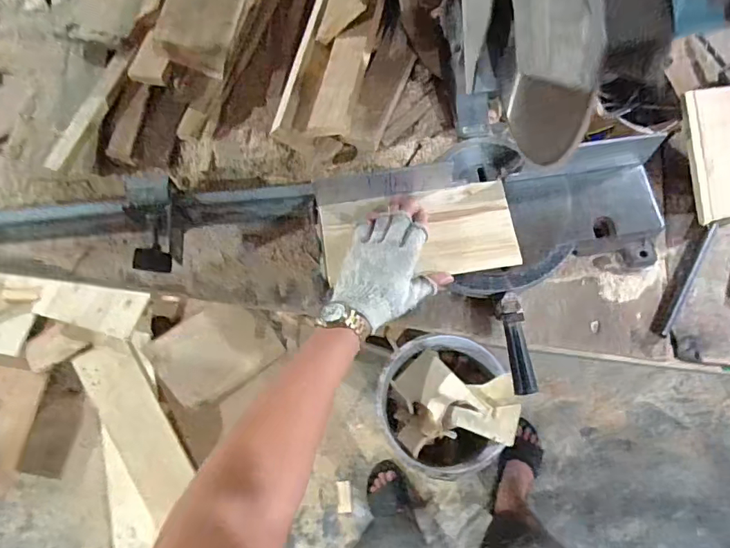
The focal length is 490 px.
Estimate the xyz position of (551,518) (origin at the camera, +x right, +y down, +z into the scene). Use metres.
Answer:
(0.479, 0.626, 1.220)

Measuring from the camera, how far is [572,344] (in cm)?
64.6

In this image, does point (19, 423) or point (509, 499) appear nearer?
point (509, 499)

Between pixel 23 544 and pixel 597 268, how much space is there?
5.006 feet

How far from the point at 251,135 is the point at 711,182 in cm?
64.1

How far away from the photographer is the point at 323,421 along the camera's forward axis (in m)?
0.46

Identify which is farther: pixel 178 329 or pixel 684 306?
pixel 178 329

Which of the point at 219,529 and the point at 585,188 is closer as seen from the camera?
the point at 219,529

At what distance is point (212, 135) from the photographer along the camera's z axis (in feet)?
2.33

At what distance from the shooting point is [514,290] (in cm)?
61.4

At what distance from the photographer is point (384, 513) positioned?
1.24 meters

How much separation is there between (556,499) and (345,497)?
0.55 metres

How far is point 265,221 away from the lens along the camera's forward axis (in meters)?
0.70

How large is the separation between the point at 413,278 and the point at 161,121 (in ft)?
1.39

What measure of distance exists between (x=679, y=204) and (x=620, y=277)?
151 mm

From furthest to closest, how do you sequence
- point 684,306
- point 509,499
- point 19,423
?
1. point 19,423
2. point 509,499
3. point 684,306

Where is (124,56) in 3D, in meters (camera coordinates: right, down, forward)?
(-0.327, -0.298, 0.699)

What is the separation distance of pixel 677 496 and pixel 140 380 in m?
1.43

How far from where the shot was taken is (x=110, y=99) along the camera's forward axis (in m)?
0.70

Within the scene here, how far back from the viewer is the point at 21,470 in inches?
51.21

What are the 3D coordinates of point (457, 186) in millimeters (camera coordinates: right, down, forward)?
(125, -117, 646)

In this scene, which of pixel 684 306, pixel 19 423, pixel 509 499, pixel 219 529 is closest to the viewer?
pixel 219 529

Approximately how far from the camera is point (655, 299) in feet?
2.10
